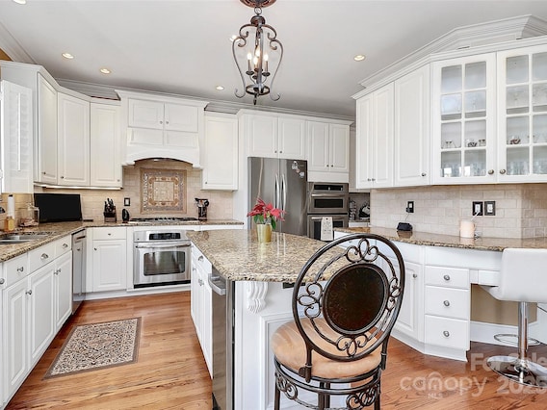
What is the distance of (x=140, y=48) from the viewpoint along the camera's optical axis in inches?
112

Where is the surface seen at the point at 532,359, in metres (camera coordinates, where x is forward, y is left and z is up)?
(2.34, -1.95, -1.17)

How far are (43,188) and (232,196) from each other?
2.44 m

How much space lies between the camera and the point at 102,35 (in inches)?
103

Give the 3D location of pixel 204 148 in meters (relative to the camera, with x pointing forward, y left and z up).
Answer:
(4.15, 0.97, 0.79)

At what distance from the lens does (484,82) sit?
8.09ft

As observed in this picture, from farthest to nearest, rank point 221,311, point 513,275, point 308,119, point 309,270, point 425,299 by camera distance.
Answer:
point 308,119
point 425,299
point 513,275
point 221,311
point 309,270

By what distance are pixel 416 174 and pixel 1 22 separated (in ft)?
12.4

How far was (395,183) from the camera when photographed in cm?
297

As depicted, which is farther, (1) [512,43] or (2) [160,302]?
(2) [160,302]

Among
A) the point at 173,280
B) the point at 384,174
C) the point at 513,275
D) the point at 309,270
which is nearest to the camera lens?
the point at 309,270

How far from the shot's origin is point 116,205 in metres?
3.99

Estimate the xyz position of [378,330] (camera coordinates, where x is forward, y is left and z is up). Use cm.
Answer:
(113, -39, -47)

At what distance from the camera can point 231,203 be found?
4.65 metres

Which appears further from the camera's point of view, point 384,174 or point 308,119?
point 308,119

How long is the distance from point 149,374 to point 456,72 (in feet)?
10.9

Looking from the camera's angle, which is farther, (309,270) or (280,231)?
(280,231)

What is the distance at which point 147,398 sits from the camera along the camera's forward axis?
1.76 metres

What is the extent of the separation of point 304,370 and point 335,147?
3.99m

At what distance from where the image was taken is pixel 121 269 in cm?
352

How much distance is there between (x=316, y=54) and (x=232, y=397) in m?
2.99

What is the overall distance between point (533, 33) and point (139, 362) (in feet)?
13.4

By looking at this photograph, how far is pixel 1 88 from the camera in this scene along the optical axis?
2374mm
